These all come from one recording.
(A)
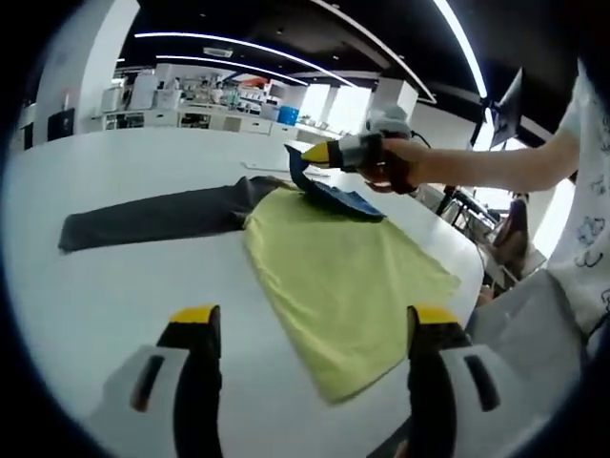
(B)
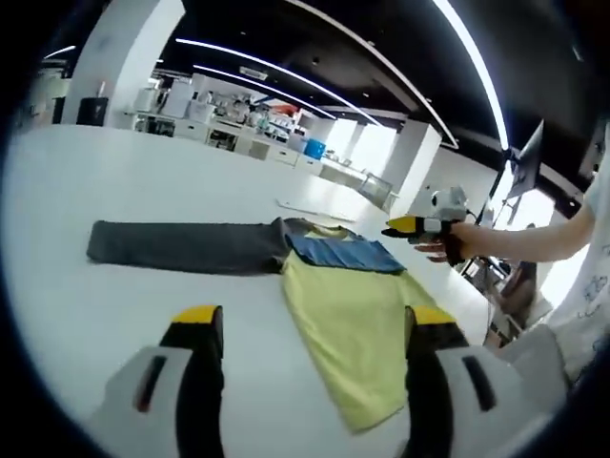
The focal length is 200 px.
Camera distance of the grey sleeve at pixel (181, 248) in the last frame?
Depth: 25 centimetres.
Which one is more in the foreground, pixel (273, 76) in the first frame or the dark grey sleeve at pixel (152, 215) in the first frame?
That's the dark grey sleeve at pixel (152, 215) in the first frame.
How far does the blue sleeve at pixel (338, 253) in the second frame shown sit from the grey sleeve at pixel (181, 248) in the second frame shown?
Best guess: 31 centimetres.
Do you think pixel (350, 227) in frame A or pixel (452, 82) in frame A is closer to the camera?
Pretty sure it's pixel (350, 227) in frame A.
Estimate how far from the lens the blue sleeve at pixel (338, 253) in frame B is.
It's about 43 centimetres away.
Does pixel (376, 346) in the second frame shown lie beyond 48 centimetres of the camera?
no
